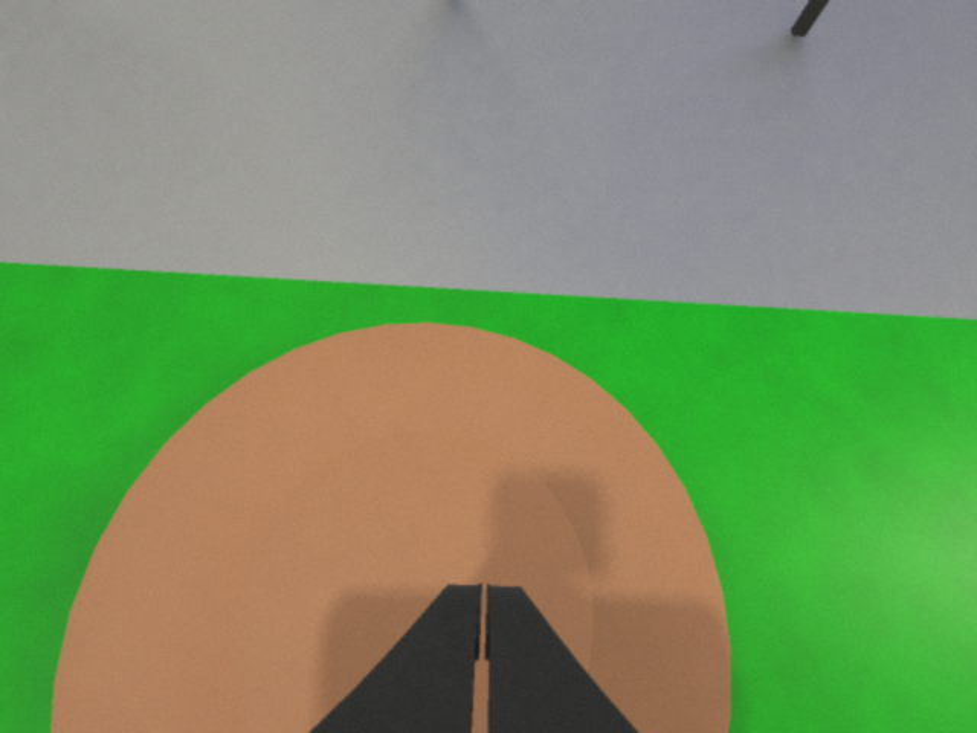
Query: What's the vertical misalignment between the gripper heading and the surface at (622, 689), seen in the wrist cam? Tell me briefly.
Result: About 8.7 cm down.
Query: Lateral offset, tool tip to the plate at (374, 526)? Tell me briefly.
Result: Just about 5.2 cm left.
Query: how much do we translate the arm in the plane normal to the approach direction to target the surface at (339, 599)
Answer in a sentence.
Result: I'd say 6.3 cm left and 5.4 cm down.
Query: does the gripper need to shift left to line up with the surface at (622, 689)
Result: no
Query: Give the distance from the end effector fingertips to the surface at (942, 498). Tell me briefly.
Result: About 28.6 cm.
